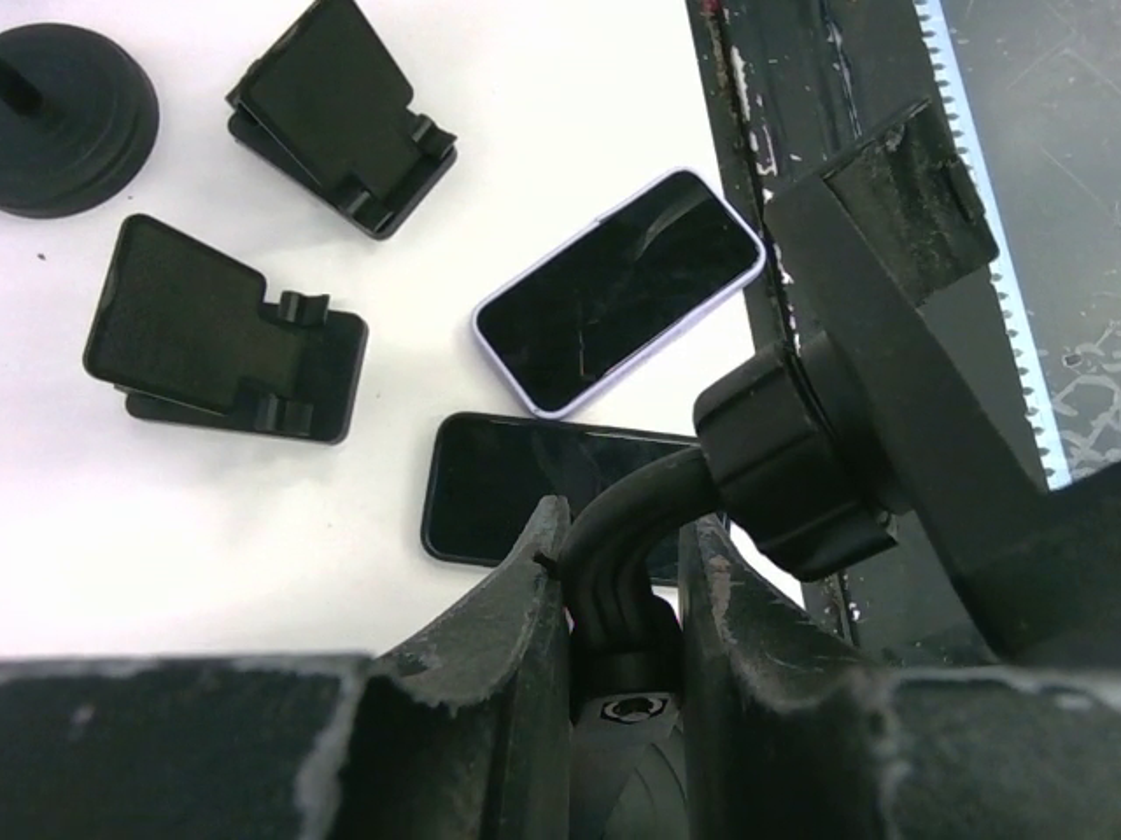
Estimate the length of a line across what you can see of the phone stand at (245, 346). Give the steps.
True size ≈ 12.1 cm
Edges: (100, 304), (355, 379)
Size in the image = √((355 - 100)² + (379 - 304)²) = 266 px
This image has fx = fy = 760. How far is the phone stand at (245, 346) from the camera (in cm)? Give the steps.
Distance from the camera = focal length · true size / size in the image = 760 · 12.1 / 266 = 34.6 cm
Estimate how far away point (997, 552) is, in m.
0.07
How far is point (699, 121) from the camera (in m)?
0.43
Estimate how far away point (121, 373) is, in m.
0.29
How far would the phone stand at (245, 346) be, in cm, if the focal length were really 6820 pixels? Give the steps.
Distance from the camera = focal length · true size / size in the image = 6820 · 12.1 / 266 = 310.2 cm
